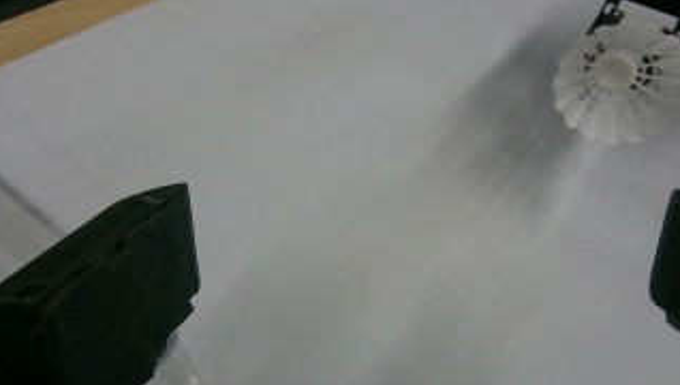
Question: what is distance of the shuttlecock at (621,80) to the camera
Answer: around 25.7 centimetres

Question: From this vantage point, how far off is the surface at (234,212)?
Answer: around 28.3 centimetres

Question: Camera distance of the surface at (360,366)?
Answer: around 22.5 centimetres

